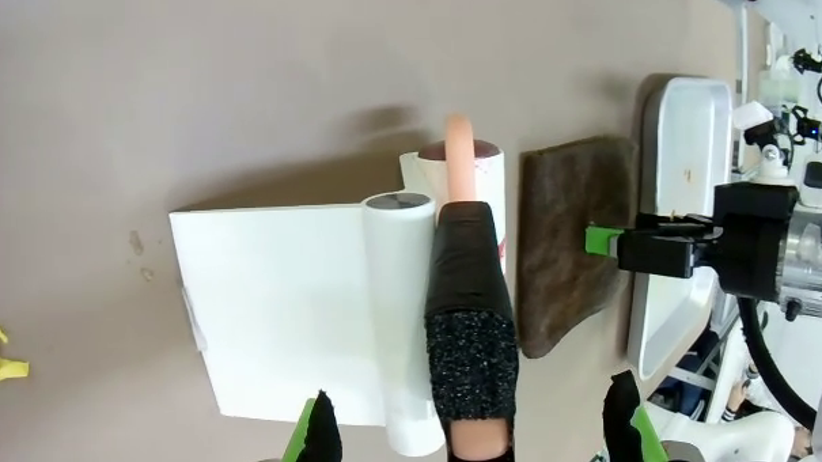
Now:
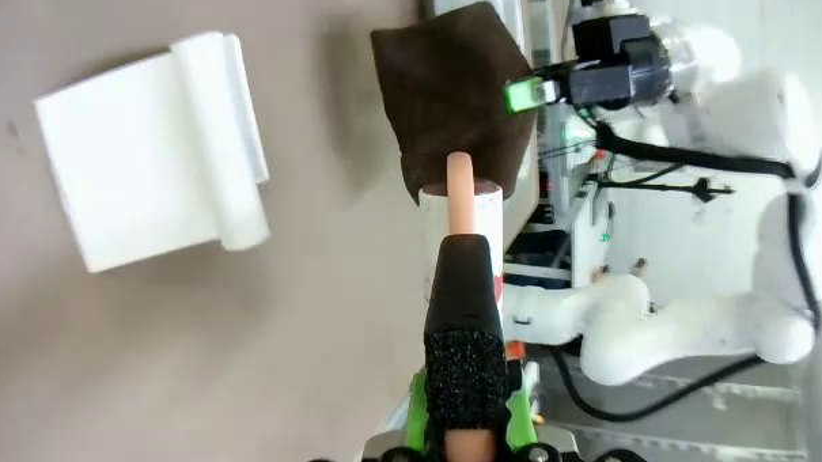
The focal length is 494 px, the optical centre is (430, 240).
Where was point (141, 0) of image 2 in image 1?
[326, 94]
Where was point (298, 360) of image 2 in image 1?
out of view
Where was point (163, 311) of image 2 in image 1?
hidden
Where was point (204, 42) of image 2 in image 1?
[409, 215]
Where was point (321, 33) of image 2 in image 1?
[536, 147]
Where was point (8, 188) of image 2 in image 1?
[127, 312]
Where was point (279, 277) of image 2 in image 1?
hidden
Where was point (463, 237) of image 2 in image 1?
moved
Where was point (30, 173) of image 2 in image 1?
[157, 298]
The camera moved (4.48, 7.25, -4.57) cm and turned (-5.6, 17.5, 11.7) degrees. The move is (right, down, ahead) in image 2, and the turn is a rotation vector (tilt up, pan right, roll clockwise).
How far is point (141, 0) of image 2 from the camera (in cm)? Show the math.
Match in image 1: (326, 94)
Lens distortion: too large to triangulate
Depth ~ 23.7 cm
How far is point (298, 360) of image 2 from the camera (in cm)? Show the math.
Match in image 1: out of view, so can't triangulate
Depth ~ 40.8 cm
